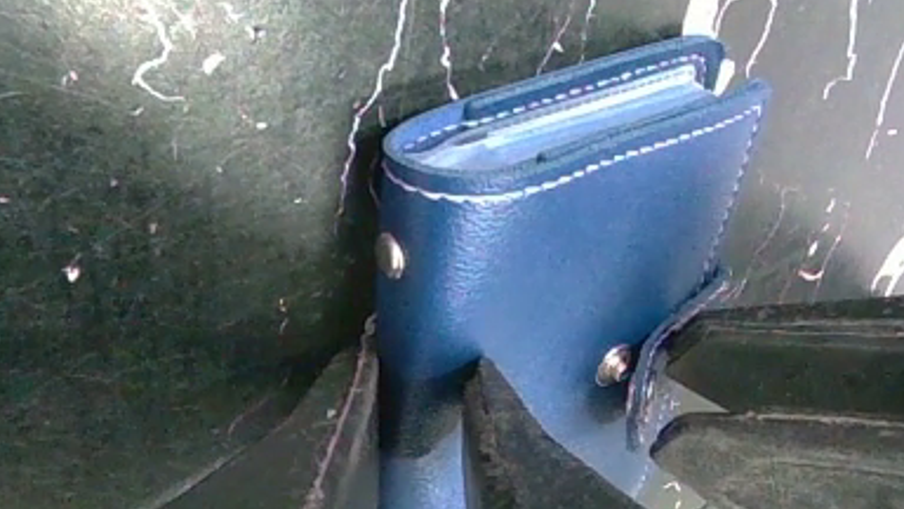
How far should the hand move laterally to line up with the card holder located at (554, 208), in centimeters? right: 1.9 centimeters
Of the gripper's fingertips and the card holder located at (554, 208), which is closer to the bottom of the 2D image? the gripper's fingertips
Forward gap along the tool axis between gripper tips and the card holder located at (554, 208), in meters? 0.006 meters
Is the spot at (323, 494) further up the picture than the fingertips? no
